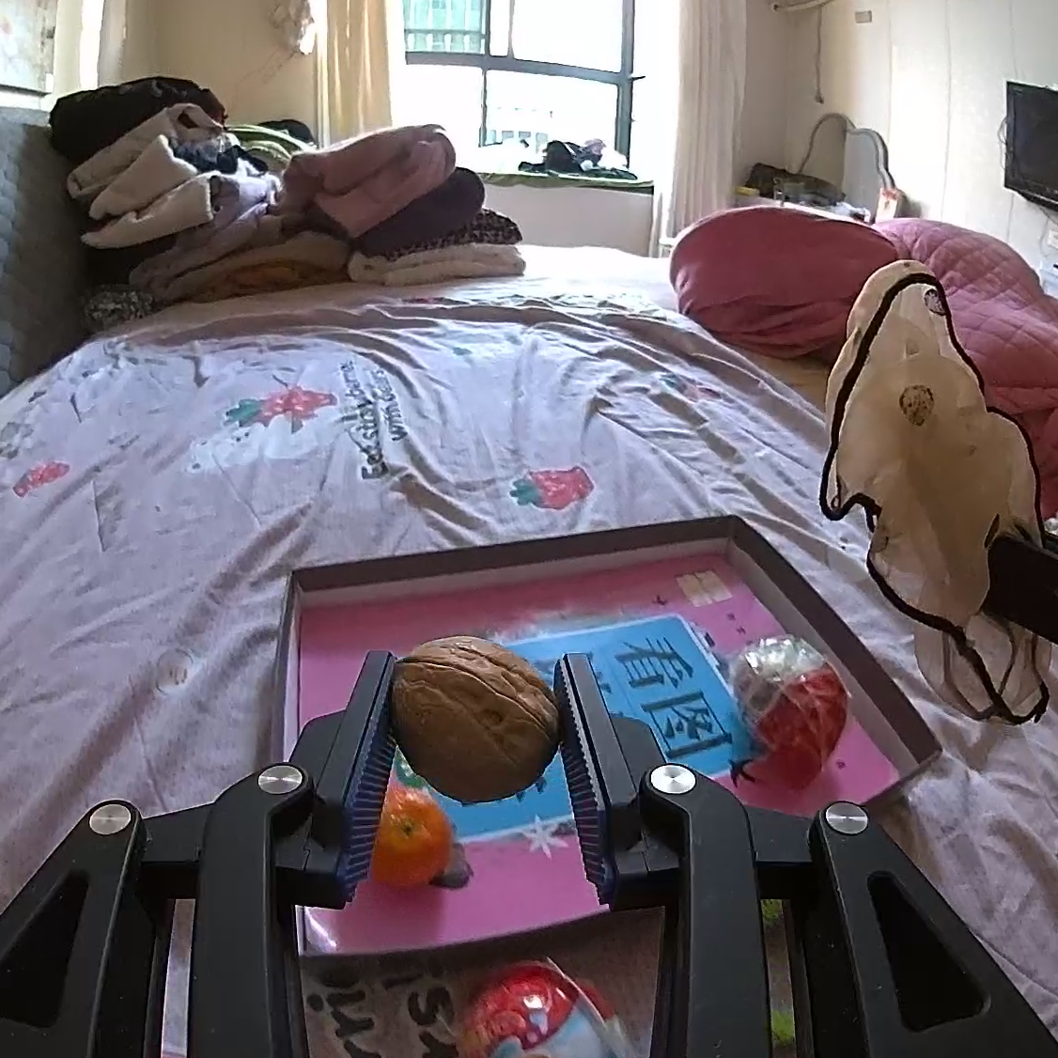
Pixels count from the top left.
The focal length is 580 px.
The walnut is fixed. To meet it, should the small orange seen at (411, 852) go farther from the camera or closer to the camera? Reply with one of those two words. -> closer
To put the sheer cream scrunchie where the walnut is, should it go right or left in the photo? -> left
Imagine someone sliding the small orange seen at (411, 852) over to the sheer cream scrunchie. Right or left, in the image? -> right
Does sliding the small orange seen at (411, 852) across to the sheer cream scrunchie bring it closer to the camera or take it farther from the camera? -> closer
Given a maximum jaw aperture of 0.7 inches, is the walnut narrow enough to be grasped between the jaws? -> Nope.
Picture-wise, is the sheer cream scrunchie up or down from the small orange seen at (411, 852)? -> up
